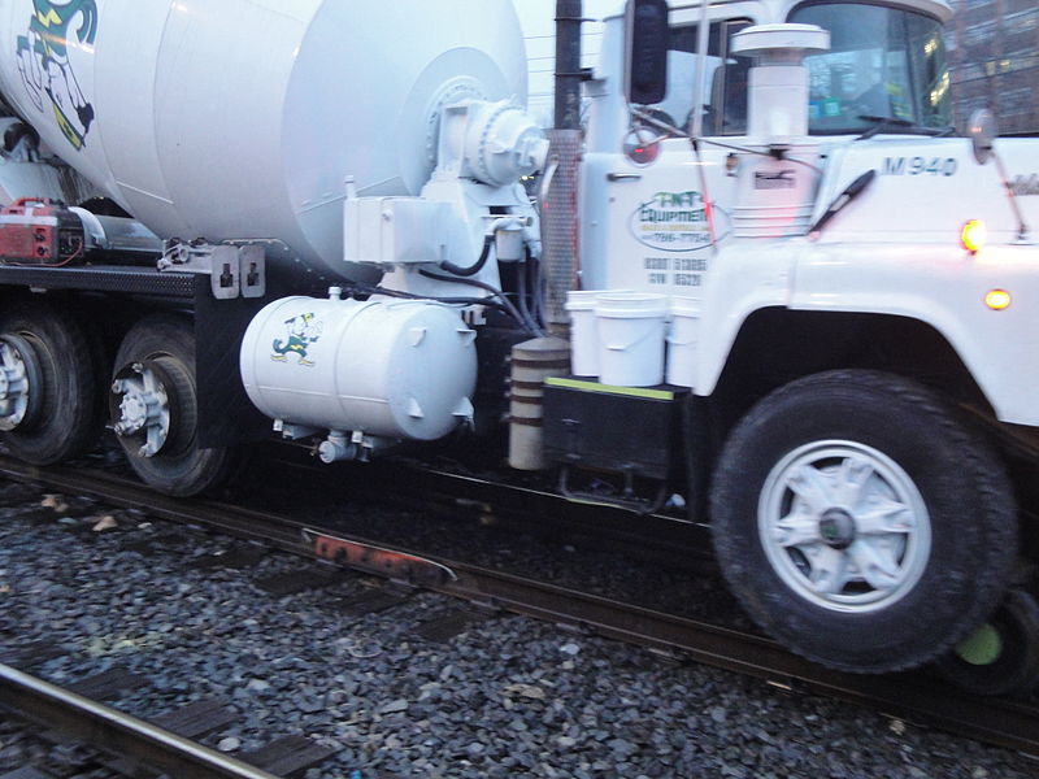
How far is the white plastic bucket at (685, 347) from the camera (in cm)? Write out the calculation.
Edges: (685, 296), (677, 386)
Actual size ≈ 37.3 cm
Size in pixels = √((685 - 677)² + (386 - 296)²) = 90 px
Focal length ≈ 1120 px
Depth = focal length · actual size / size in pixels = 1120 · 37.3 / 90 = 464.2 cm
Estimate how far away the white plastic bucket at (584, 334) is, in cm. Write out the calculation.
Edges: (583, 290), (581, 376)
Actual size ≈ 37.2 cm
Size in pixels = √((583 - 581)² + (376 - 290)²) = 86 px
Depth = focal length · actual size / size in pixels = 1120 · 37.2 / 86 = 484.5 cm
